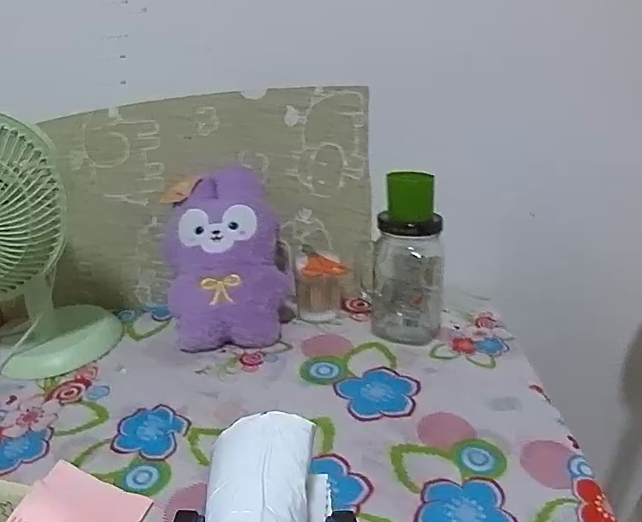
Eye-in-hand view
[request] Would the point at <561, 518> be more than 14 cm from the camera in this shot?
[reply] yes
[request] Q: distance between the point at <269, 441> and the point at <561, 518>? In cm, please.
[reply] 32.0 cm
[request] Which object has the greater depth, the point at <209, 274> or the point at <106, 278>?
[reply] the point at <106, 278>
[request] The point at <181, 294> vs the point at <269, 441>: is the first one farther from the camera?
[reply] yes
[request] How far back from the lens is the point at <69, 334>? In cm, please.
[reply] 60.2 cm
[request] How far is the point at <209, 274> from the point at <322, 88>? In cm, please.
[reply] 27.4 cm
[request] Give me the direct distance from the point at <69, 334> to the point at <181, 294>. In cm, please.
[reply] 15.9 cm
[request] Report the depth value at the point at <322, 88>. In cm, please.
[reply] 64.6 cm
